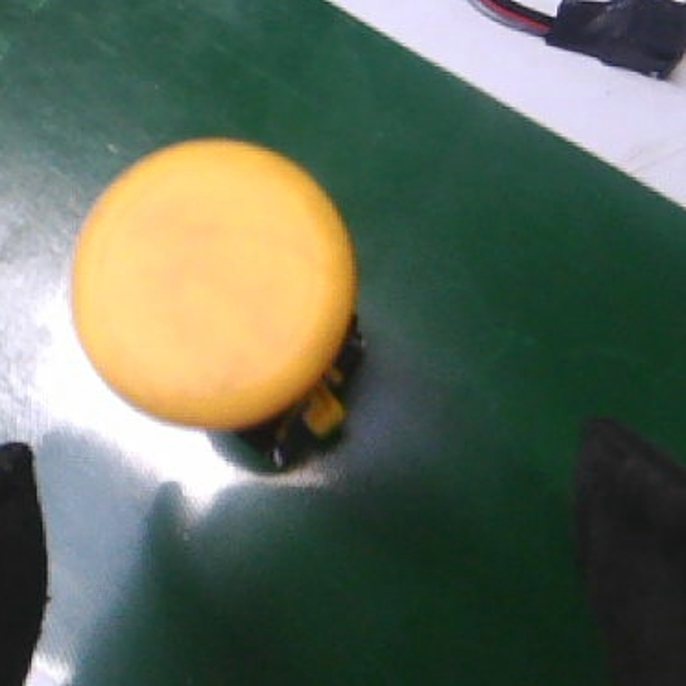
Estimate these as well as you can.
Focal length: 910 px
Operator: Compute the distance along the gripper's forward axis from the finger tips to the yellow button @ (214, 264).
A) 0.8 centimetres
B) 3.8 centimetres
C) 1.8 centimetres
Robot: C
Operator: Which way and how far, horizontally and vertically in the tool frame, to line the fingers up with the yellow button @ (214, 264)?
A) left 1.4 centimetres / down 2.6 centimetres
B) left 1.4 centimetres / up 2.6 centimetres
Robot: B
